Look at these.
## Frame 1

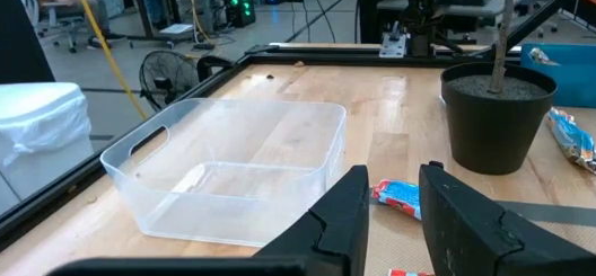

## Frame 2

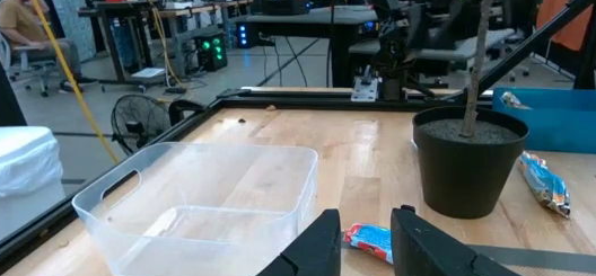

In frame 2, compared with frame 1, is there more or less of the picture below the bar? Less
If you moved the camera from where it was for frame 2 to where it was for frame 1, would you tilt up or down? Down
